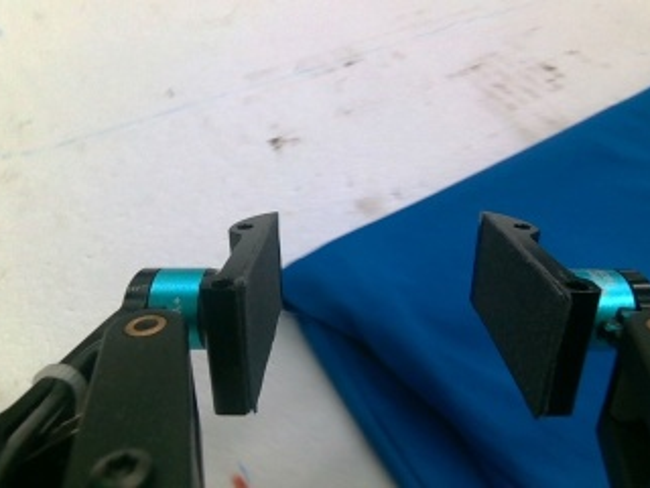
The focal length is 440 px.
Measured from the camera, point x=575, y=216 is 191 millimetres away.
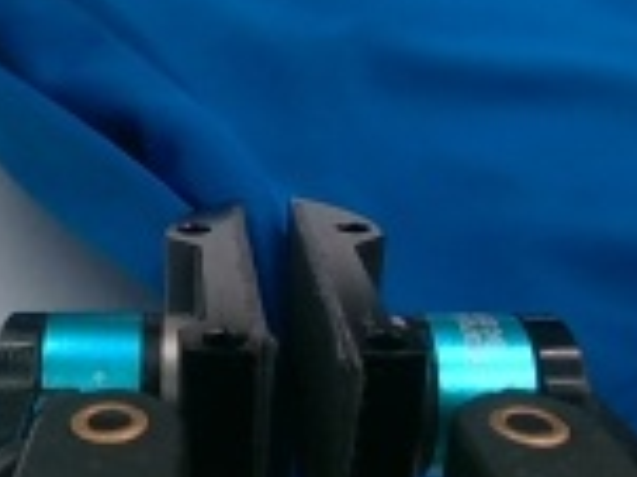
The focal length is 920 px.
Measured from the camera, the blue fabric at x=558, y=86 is 235 millimetres away.
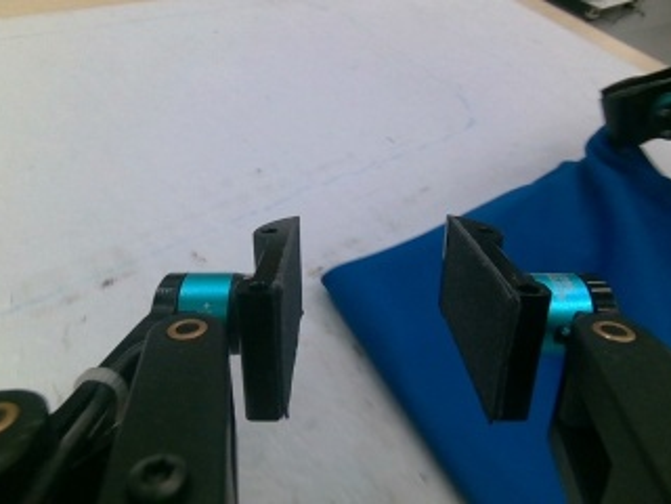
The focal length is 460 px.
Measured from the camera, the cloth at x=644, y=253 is 203 millimetres away.
